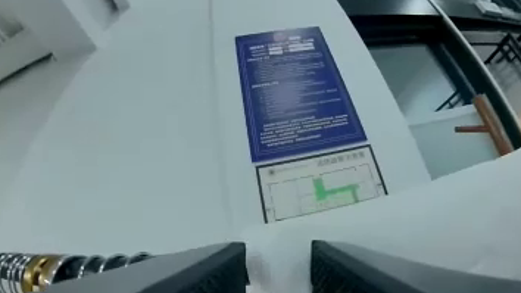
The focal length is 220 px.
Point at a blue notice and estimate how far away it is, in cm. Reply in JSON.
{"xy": [299, 105], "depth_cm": 60.3}
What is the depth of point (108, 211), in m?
0.483
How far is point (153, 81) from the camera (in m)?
0.659
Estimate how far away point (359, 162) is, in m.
0.534
